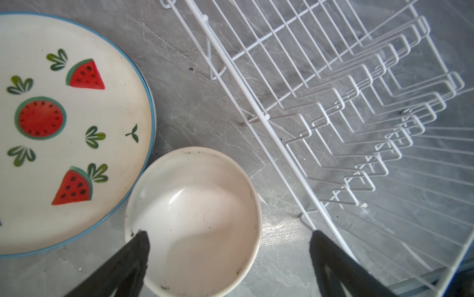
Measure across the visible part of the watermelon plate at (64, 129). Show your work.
True size ≈ 19.2 cm
Edge pixels: (78, 25), (78, 236)
Size in the image = 236 − 25 = 211 px
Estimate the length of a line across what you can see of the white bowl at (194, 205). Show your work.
True size ≈ 11.7 cm
Edge pixels: (124, 221), (262, 221)
Size in the image = 262 − 124 = 138 px
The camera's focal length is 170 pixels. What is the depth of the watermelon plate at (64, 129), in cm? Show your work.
Depth = focal length × true size / size in the image = 170 × 19.2 / 211 = 15.5 cm
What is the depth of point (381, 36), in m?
0.31
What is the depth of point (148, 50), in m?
0.22
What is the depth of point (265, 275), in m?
0.23
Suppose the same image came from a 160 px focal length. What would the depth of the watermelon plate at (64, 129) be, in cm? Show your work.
Depth = focal length × true size / size in the image = 160 × 19.2 / 211 = 14.6 cm
